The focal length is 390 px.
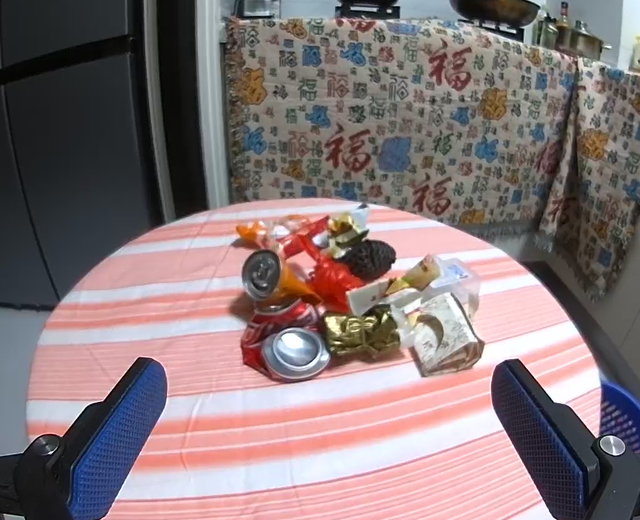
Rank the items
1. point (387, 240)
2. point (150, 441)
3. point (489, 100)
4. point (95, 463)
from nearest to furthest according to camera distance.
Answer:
point (95, 463), point (150, 441), point (387, 240), point (489, 100)

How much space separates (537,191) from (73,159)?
4.299 feet

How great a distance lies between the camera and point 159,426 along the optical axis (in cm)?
31.2

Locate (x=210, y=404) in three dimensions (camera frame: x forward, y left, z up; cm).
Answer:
(33.8, 10.2, -13.3)

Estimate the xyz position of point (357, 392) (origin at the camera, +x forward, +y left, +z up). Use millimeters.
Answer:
(358, -35, -125)

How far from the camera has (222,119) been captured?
2.892 ft

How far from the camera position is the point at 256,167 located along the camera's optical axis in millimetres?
961

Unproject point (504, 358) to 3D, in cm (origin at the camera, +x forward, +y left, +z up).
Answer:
(39.4, -20.4, -10.9)

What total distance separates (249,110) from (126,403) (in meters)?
0.896

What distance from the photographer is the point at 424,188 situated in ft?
3.372

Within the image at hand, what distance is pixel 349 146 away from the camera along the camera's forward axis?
94.6 cm

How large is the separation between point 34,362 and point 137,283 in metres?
0.182

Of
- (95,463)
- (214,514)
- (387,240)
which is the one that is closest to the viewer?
(95,463)

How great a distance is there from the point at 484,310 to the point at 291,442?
294mm

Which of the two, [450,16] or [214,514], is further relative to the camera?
[450,16]

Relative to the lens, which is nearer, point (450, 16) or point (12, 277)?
point (12, 277)

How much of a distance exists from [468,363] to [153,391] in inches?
13.67

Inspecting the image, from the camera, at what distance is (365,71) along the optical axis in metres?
0.844

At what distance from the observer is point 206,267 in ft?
1.742

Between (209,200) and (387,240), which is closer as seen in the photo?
(387,240)

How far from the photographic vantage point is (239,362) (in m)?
0.386

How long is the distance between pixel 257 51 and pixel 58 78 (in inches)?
19.43

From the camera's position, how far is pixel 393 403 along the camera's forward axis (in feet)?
1.137
